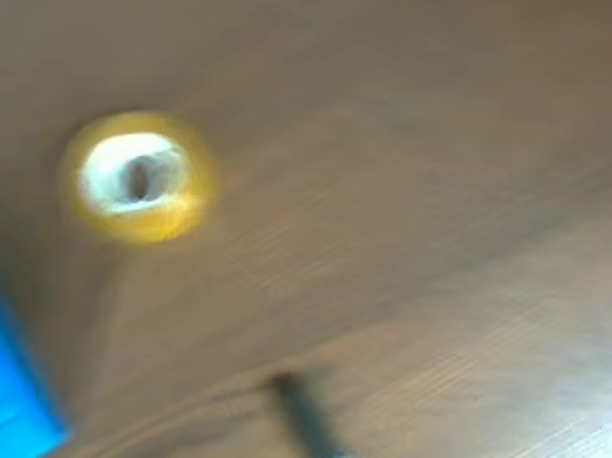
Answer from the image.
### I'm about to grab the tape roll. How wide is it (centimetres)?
7.1 cm

